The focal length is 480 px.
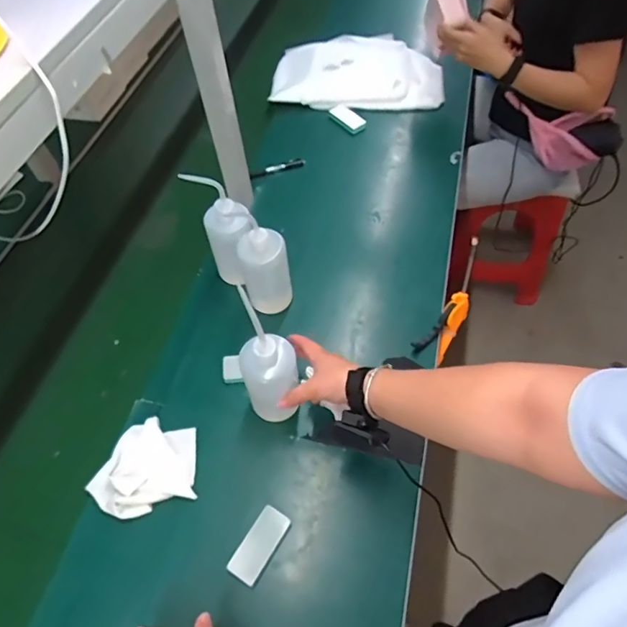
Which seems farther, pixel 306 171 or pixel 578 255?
pixel 578 255

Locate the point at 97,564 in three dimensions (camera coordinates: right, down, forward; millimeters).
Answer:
(-277, 322, 614)

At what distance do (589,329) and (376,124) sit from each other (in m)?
1.034

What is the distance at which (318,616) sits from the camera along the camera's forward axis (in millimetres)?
601

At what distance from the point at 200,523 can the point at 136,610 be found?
0.119 metres

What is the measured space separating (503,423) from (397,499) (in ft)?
0.980

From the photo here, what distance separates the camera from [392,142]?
3.511 ft

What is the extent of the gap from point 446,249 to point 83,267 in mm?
777

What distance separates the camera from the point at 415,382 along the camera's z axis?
0.508 m

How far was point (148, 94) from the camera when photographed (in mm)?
898

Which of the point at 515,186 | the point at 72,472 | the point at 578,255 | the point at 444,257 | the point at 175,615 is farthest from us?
the point at 578,255

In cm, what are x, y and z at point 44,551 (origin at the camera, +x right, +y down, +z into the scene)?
(-34.8, 30.9, 62.1)

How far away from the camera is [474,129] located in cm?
138.4

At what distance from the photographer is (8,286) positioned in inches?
37.93

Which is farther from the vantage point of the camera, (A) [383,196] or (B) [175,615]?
(A) [383,196]

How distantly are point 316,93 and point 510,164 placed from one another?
0.531m

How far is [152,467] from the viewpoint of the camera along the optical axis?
26.46 inches

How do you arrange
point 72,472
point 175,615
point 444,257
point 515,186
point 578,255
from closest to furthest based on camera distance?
point 175,615
point 72,472
point 444,257
point 515,186
point 578,255

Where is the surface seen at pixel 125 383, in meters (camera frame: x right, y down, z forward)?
(-0.298, 0.111, 0.760)

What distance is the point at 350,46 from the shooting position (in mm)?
1162

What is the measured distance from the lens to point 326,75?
1133mm

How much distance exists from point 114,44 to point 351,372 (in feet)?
1.555

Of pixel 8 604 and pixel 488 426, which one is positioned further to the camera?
pixel 8 604
